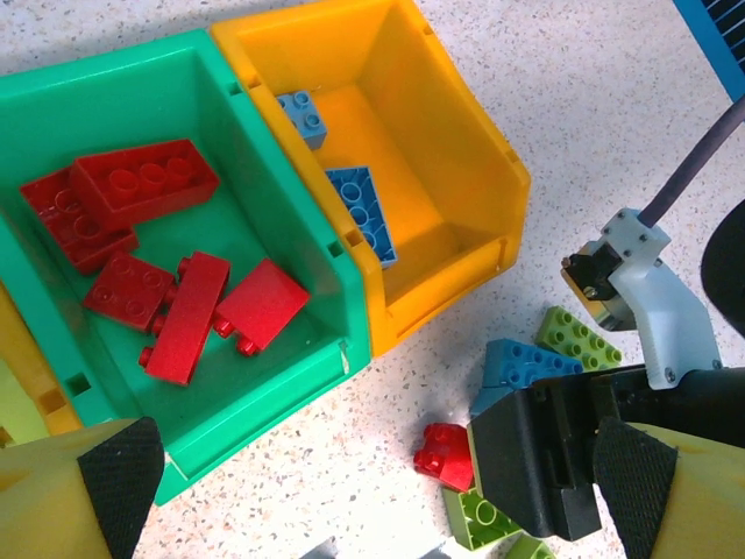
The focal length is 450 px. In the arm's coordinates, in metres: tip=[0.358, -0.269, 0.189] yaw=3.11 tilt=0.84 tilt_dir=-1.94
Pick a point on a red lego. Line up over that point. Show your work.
Red lego: pixel (264, 302)
Where the gripper would land: (277, 431)
Gap right in the image ~ -0.011 m
Gap up in the image ~ 0.063 m
Image right, in the arm's axes = (cos(yaw), sin(yaw)) = (cos(3.11), sin(3.11)) = (-1.000, 0.032)
Image up, in the arm's axes = (-sin(yaw), cos(yaw)) = (-0.032, -1.000)
Move = gap right * image right + gap up * image up = -0.011 * (-1.000, 0.032) + 0.063 * (-0.032, -1.000) = (0.009, -0.063) m
Goal = tip + move = (0.358, -0.269) + (0.009, -0.063) = (0.367, -0.332) m
Distance to move = sqrt(0.009**2 + (-0.063)**2) = 0.064 m
Lined up already (within 0.02 m)? 0.064 >= 0.02, so no
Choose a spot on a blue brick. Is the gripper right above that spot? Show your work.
Blue brick: pixel (298, 105)
Where the gripper would land: (277, 431)
Gap right in the image ~ 0.000 m
Gap up in the image ~ 0.191 m
Image right, in the arm's axes = (cos(yaw), sin(yaw)) = (cos(3.11), sin(3.11)) = (-1.000, 0.032)
Image up, in the arm's axes = (-sin(yaw), cos(yaw)) = (-0.032, -1.000)
Move = gap right * image right + gap up * image up = 0.000 * (-1.000, 0.032) + 0.191 * (-0.032, -1.000) = (-0.006, -0.191) m
Goal = tip + move = (0.358, -0.269) + (-0.006, -0.191) = (0.352, -0.460) m
Distance to move = sqrt((-0.006)**2 + (-0.191)**2) = 0.191 m
Lined up (within 0.02 m)? 0.191 >= 0.02, so no
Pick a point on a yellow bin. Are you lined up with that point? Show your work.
Yellow bin: pixel (399, 111)
Where the gripper would land: (277, 431)
Gap right in the image ~ 0.067 m
Gap up in the image ~ 0.202 m
Image right, in the arm's axes = (cos(yaw), sin(yaw)) = (cos(3.11), sin(3.11)) = (-1.000, 0.032)
Image up, in the arm's axes = (-sin(yaw), cos(yaw)) = (-0.032, -1.000)
Move = gap right * image right + gap up * image up = 0.067 * (-1.000, 0.032) + 0.202 * (-0.032, -1.000) = (-0.073, -0.200) m
Goal = tip + move = (0.358, -0.269) + (-0.073, -0.200) = (0.285, -0.469) m
Distance to move = sqrt((-0.073)**2 + (-0.200)**2) = 0.213 m
Lined up (within 0.02 m)? 0.213 >= 0.02, so no
